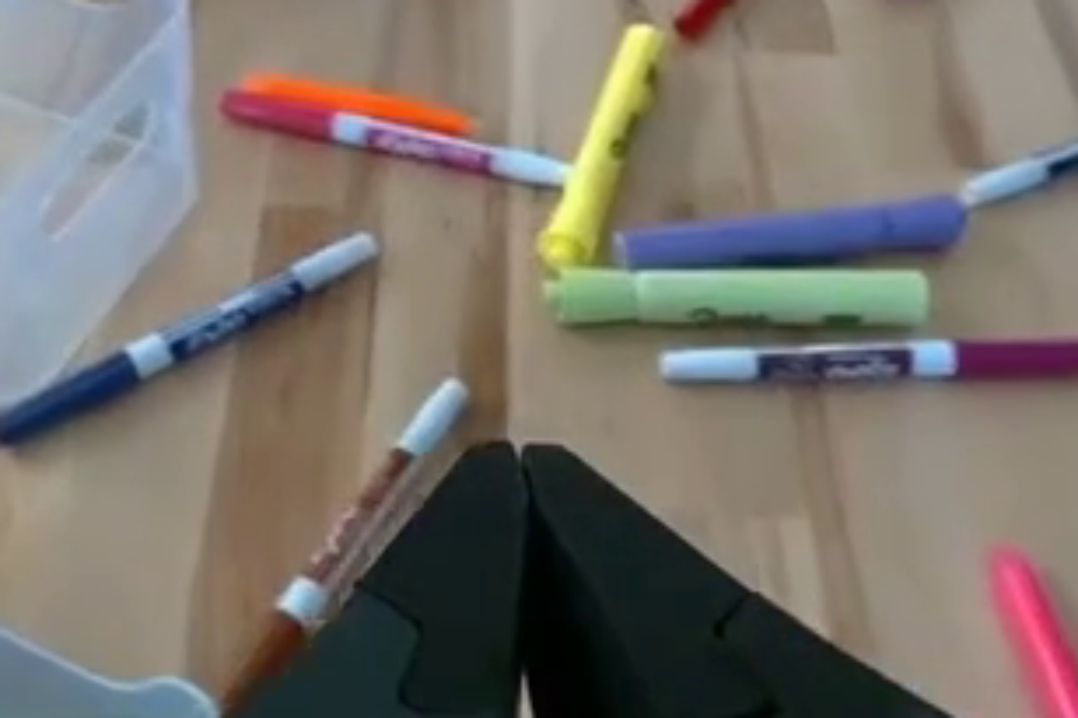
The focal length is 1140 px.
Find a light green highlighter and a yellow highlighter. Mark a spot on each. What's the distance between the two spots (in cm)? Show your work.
Light green highlighter: at (600, 295), depth ~ 36.4 cm
Yellow highlighter: at (628, 85), depth ~ 42.2 cm
Offset in the image plane ~ 8.1 cm
Depth offset = 42.2 - 36.4 = 5.8 cm
Straight-line distance = sqrt(offset in the image plane**2 + depth offset**2) = sqrt(8.1**2 + 5.8**2) = 10.0 cm
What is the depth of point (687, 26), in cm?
46.0
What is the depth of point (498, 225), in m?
0.400
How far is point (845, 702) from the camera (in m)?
0.061
